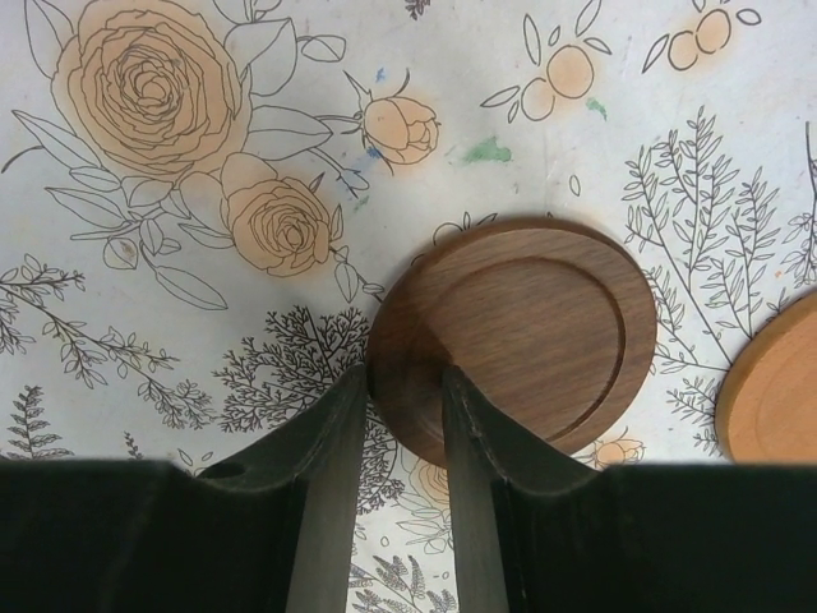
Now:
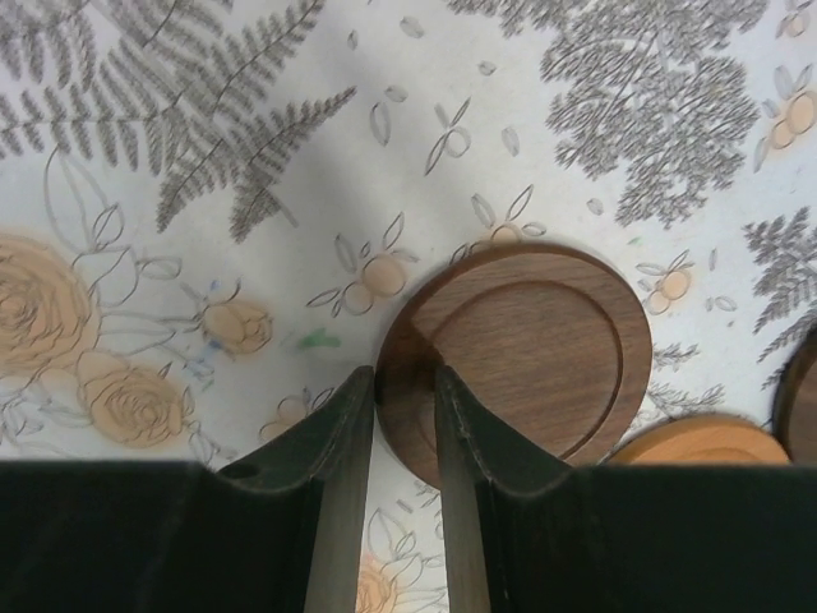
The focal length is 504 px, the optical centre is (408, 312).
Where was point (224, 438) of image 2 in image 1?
[372, 271]
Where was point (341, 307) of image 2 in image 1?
[518, 109]
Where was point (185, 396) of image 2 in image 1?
[335, 216]
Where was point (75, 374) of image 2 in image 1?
[220, 183]
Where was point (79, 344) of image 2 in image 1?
[226, 143]
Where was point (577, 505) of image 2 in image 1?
on the gripper
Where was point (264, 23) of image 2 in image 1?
out of view
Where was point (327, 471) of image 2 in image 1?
on the gripper
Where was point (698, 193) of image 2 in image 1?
out of view
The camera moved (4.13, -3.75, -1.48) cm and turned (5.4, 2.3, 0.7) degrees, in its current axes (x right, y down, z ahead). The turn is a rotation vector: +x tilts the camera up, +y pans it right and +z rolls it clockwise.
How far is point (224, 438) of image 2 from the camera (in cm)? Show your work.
In image 1: (372, 271)
Lens distortion: small
Without the rotation = (372, 271) rotated by (-5.4, -2.3, -0.7) degrees = (352, 319)
Disparity in x = 352 - 224 = 128 px
Pixels from centre = 352 - 408 = -56 px
Depth = (focal length × move right - pixels from centre × move ahead) / disparity = (504 × 4.13 - (-56) × (-1.48)) / 128 = (2081.52 - 82.88) / 128 = 1998.64 / 128 = 15.6 cm
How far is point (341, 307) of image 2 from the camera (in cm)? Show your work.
In image 1: (518, 109)
Lens distortion: small
Without the rotation = (518, 109) rotated by (-5.4, -2.3, -0.7) degrees = (492, 163)
Disparity in x = 492 - 341 = 151 px
Pixels from centre = 492 - 408 = 84 px
Depth = (focal length × move right - pixels from centre × move ahead) / disparity = (504 × 4.13 - 84 × (-1.48)) / 151 = (2081.52 - (-124.32)) / 151 = 2205.84 / 151 = 14.6 cm
